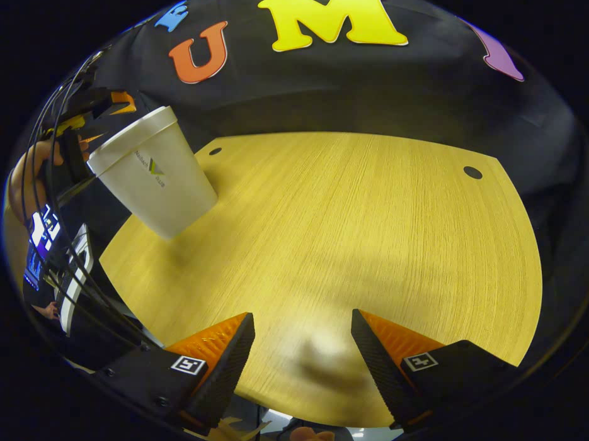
Looking through the camera, the bin at pixel (154, 173) is about thirty-one centimetres away.
Pixel (307, 77) lies at roughly forty-two centimetres from the camera.
The distance of pixel (145, 148) from the bin at pixel (154, 173) is about six centimetres.
